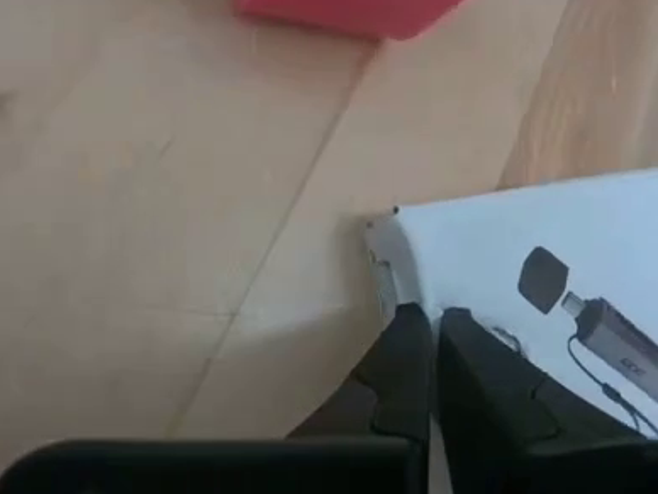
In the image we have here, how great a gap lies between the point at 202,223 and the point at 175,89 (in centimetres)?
2.6

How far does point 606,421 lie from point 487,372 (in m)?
0.017

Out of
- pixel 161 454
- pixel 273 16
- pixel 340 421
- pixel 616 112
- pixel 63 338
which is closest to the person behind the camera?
pixel 161 454

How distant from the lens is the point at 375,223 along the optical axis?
0.118m

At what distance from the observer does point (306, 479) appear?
0.119ft

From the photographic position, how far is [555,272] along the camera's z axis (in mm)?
133

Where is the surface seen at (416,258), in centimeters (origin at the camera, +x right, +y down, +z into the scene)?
(1.8, 0.2, 11.3)

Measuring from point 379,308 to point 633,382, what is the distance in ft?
0.247

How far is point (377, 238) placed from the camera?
0.385 ft

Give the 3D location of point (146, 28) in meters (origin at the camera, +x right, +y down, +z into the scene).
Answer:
(-0.033, -0.040, 0.104)

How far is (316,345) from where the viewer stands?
111 mm

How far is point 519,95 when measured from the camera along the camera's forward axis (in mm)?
145

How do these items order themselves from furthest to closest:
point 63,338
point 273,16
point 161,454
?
point 273,16
point 63,338
point 161,454

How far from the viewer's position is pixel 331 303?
0.114m

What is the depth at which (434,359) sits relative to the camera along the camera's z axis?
8.6 cm

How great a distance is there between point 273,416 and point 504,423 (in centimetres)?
5.5

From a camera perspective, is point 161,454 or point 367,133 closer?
point 161,454

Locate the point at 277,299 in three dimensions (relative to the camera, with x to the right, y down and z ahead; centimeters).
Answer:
(-1.0, 1.0, 10.9)

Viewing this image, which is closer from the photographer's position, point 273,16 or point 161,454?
point 161,454

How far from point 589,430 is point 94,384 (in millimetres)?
75

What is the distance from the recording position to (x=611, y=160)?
15.9 cm

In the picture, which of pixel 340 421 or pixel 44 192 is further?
pixel 44 192

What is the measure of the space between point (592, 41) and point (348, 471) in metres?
0.167
